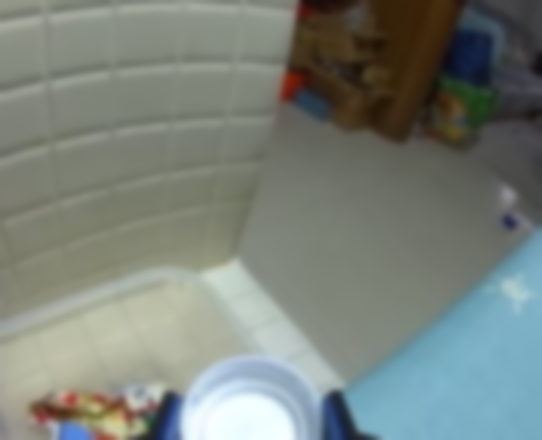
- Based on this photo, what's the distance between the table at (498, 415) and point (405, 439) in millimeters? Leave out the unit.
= 64
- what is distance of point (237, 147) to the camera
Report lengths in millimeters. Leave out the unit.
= 498
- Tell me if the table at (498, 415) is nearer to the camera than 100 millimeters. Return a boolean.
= False
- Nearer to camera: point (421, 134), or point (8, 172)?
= point (8, 172)
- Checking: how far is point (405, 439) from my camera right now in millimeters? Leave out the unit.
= 167
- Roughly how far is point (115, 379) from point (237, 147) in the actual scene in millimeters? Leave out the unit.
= 307
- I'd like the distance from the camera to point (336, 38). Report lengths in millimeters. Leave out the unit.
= 1987
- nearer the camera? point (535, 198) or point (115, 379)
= point (115, 379)
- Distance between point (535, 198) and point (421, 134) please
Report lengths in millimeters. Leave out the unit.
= 809
